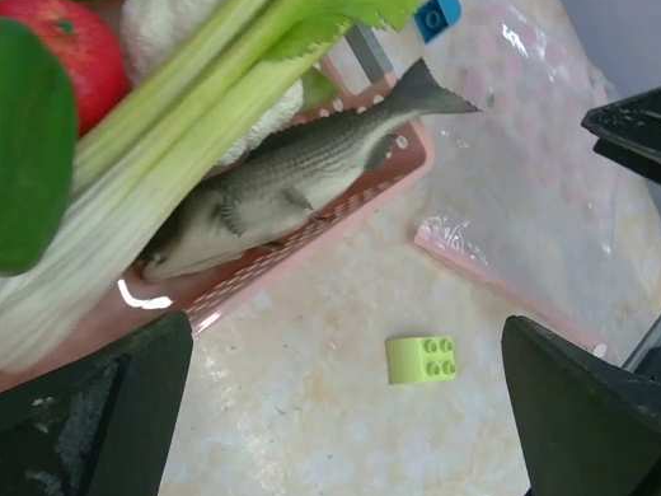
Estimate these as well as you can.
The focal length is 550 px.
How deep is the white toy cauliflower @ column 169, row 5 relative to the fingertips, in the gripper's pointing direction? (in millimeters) The forward offset of the white toy cauliflower @ column 169, row 5 from the gripper's fingertips along the gripper's axis is 185 mm.
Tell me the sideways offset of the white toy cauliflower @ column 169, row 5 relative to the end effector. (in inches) With respect to the gripper tips, the lateral displacement of the white toy cauliflower @ column 169, row 5 is 3.3 in to the left.
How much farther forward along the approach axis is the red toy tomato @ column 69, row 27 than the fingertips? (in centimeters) In the gripper's forward direction, the gap from the tips to the red toy tomato @ column 69, row 27 measures 15.4 cm.
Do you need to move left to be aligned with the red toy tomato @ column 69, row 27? Yes
